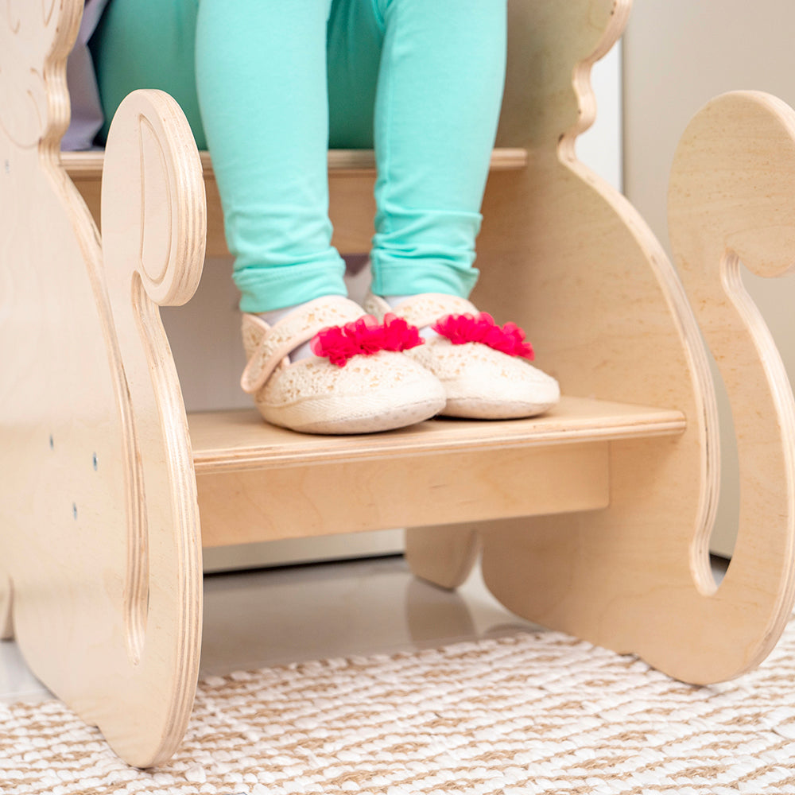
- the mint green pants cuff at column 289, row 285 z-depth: 1030 mm.
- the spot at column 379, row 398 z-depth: 969 mm.
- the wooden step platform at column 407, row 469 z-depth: 1149 mm.
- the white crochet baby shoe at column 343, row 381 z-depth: 980 mm.
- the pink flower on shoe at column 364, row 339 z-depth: 996 mm.
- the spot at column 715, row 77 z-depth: 1369 mm.
